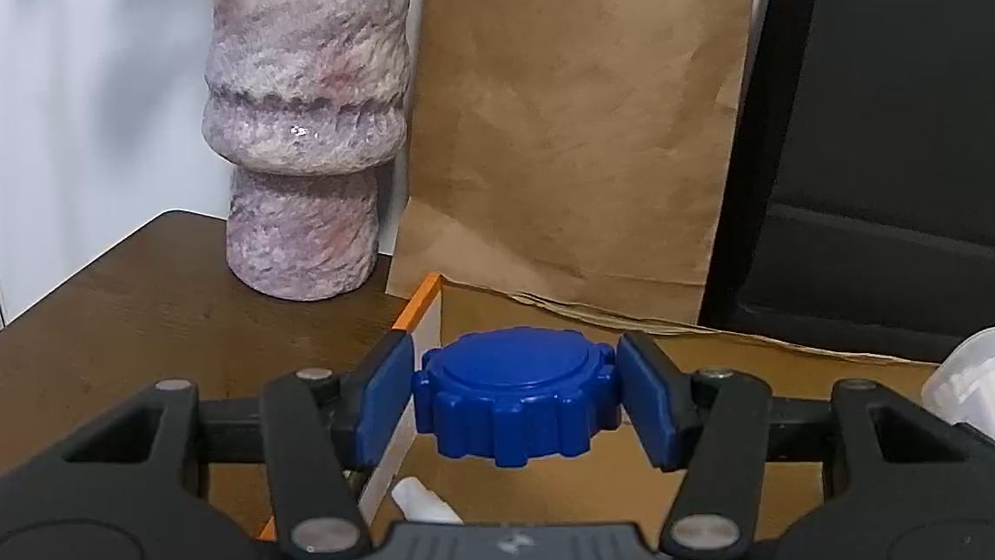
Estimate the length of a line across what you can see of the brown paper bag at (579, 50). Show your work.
Actual size ~ 20.5 cm
Edges: (422, 29), (741, 73)
Size in the image = sqrt((741 - 422)**2 + (73 - 29)**2) = 322 px
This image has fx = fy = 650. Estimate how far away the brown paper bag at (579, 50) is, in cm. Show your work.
Distance from the camera = focal length * actual size / size in the image = 650 * 20.5 / 322 = 41.4 cm
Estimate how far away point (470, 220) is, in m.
0.428
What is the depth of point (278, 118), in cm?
35.2
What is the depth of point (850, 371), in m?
0.311
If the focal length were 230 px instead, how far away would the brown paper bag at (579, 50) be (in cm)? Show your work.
Distance from the camera = focal length * actual size / size in the image = 230 * 20.5 / 322 = 14.6 cm
